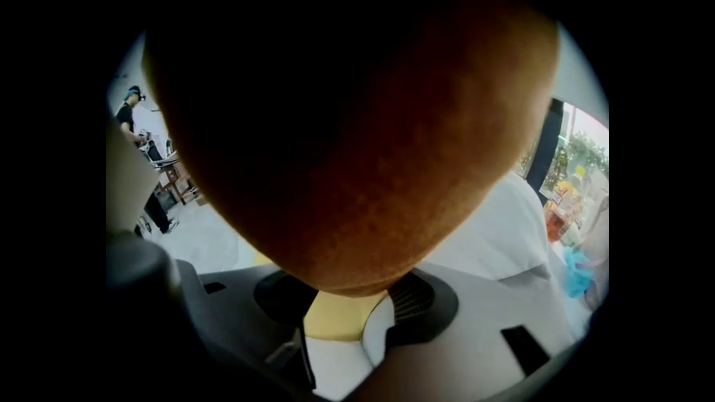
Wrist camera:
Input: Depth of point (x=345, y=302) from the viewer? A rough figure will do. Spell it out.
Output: twenty centimetres
